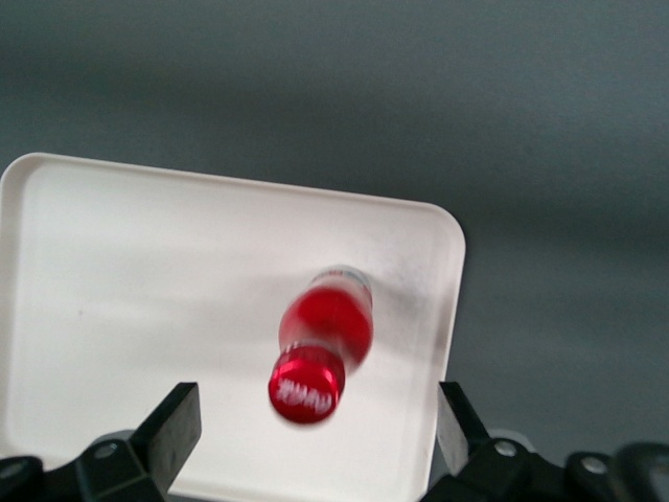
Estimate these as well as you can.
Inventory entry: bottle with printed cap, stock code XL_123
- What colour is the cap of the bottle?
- The cap is red.
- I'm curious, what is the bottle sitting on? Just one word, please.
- Tray
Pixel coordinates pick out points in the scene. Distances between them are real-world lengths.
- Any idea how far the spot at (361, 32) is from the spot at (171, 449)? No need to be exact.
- approx 311mm
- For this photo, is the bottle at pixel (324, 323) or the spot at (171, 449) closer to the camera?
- Looks like the spot at (171, 449).
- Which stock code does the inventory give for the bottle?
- The stock code given for the bottle is XL_123.
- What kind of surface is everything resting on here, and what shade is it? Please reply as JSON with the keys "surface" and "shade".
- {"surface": "plain, smooth flat surface", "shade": "dark grey"}
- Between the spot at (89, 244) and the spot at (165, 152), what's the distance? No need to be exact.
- They're about 102mm apart.
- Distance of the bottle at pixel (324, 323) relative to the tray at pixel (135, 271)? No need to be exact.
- Roughly 217mm in a straight line.
